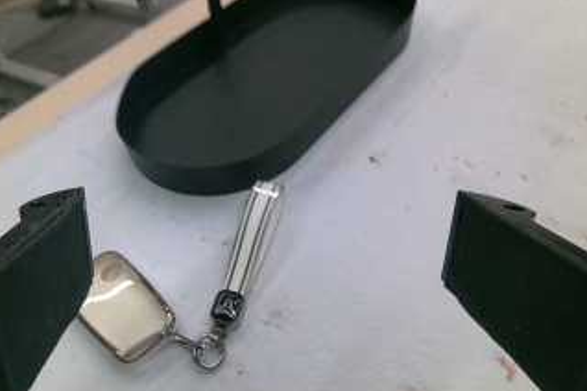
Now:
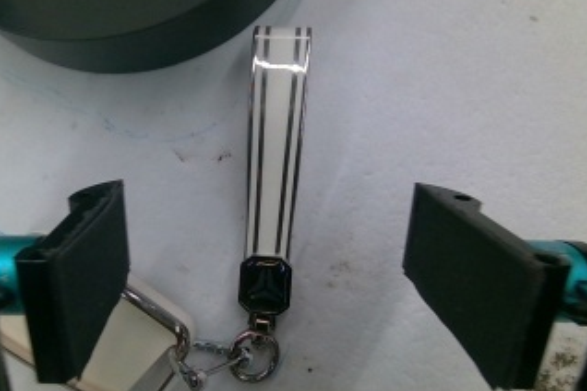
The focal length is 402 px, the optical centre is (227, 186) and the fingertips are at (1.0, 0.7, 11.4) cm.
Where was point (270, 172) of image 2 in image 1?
[245, 248]
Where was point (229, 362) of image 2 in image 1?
[192, 353]
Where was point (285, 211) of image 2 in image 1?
[249, 269]
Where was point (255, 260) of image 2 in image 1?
[226, 292]
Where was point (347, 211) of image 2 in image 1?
[287, 284]
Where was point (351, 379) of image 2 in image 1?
[265, 385]
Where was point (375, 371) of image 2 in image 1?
[282, 383]
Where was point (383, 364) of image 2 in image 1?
[287, 380]
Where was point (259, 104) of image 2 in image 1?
[249, 214]
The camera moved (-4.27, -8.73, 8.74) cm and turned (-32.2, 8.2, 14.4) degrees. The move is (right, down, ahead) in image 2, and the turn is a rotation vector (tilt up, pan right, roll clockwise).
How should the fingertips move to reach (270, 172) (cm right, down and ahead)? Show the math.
Match in image 1: (245, 248)
Lens distortion: small
Without the rotation = (245, 248) rotated by (32.2, -8.2, -14.4) degrees = (171, 14)
Disparity in y = 14 - 172 = -158 px
Pixels from centre = 14 - 186 = -172 px
Depth = (focal length × move down - pixels from centre × move ahead) / disparity = (402 × (-8.73) - (-172) × 8.74) / (-158) = (-3509.46 - (-1503.28)) / (-158) = -2006.18 / (-158) = 12.7 cm
Right of the camera = (x - centre x) × depth / focal length = (270 - 227) × 12.7 / 402 = 1.4 cm
Down from the camera = (y - centre y) × depth / focal length = (172 - 186) × 12.7 / 402 = -0.4 cm
Offset = (right, down, depth) - fingertips = (1.4, -0.4, 12.7) - (1.0, 0.7, 11.4) = (0.4, -1.1, 1.3) cm
Between the fingers? no
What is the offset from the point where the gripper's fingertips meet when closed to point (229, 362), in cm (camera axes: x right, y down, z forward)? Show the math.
Match in image 1: (192, 353)
Lens distortion: small
Without the rotation = (192, 353) rotated by (32.2, -8.2, -14.4) degrees = (149, 131)
Disparity in y = 131 - 362 = -231 px
Pixels from centre = 131 - 186 = -55 px
Depth = (focal length × move down - pixels from centre × move ahead) / disparity = (402 × (-8.73) - (-55) × 8.74) / (-231) = (-3509.46 - (-480.7)) / (-231) = -3028.76 / (-231) = 13.1 cm
Right of the camera = (x - centre x) × depth / focal length = (229 - 227) × 13.1 / 402 = 0.1 cm
Down from the camera = (y - centre y) × depth / focal length = (362 - 186) × 13.1 / 402 = 5.7 cm
Offset = (right, down, depth) - fingertips = (0.1, 5.7, 13.1) - (1.0, 0.7, 11.4) = (-0.9, 5.0, 1.7) cm
Between the fingers? no
